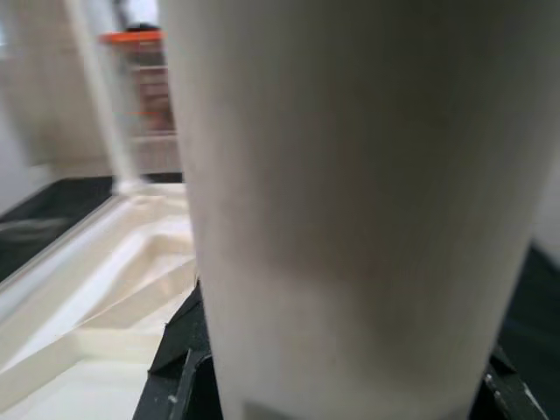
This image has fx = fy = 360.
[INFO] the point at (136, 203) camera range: 48cm
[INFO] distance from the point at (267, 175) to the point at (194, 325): 4cm
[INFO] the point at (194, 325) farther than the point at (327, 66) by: 3cm
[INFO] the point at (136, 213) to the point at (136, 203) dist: 2cm
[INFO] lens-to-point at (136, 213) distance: 46cm
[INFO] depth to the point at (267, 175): 4cm
